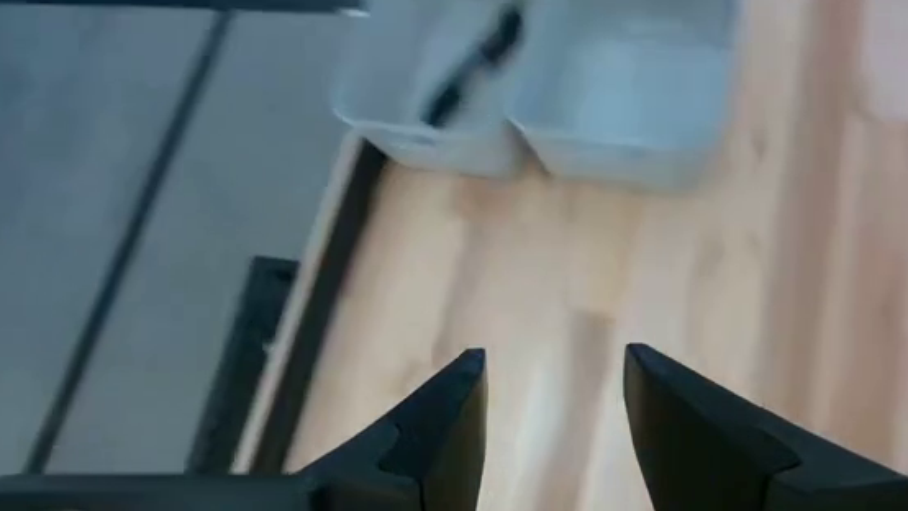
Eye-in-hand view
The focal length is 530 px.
1. Estimate how much forward motion is left before the fingertips draw even with the white bin seen at <626, 59>.
Approx. 374 millimetres.
2. For the hand to aim right at the white bin seen at <626, 59>, up or down according to its camera?
Up.
3. Gripper needs to go left or right to reach the white bin seen at <626, 59>?
Right.
